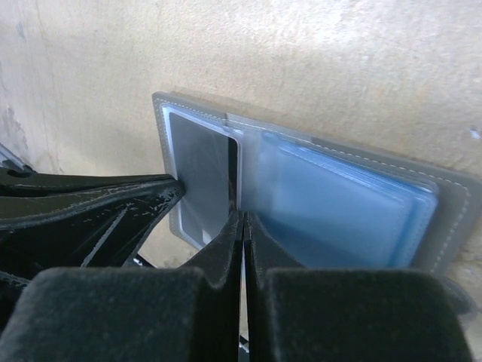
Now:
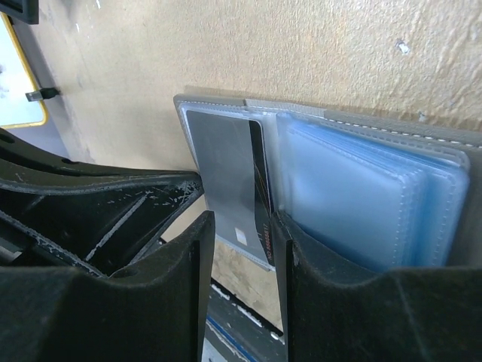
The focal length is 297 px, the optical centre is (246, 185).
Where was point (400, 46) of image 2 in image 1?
[472, 132]
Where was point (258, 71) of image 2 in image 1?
[305, 103]
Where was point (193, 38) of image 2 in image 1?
[228, 44]
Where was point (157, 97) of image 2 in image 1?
[151, 87]
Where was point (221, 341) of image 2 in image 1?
hidden
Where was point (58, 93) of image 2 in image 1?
out of view
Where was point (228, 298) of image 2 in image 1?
hidden
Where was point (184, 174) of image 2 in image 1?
moved
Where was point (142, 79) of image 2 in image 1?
[134, 61]
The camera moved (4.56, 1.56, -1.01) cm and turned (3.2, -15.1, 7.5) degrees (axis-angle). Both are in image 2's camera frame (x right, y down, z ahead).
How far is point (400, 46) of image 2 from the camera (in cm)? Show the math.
Same point in image 1: (472, 132)
Lens distortion: small
Without the rotation = (472, 132) rotated by (-3.2, 15.1, -7.5) degrees = (614, 93)
Disparity in x = 614 − 400 = 214 px
Pixels from centre = 614 − 246 = 368 px
Depth = (focal length × move right − pixels from centre × move ahead) ÷ disparity = (297 × 4.56 − 368 × (-1.01)) ÷ 214 = (1354.32 − (-371.68)) ÷ 214 = 1726 ÷ 214 = 8.1 cm
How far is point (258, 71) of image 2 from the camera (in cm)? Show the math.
Same point in image 1: (305, 103)
Lens distortion: small
Without the rotation = (305, 103) rotated by (-3.2, 15.1, -7.5) degrees = (380, 101)
Disparity in x = 380 − 258 = 122 px
Pixels from centre = 380 − 246 = 134 px
Depth = (focal length × move right − pixels from centre × move ahead) ÷ disparity = (297 × 4.56 − 134 × (-1.01)) ÷ 122 = (1354.32 − (-135.34)) ÷ 122 = 1489.66 ÷ 122 = 12.2 cm
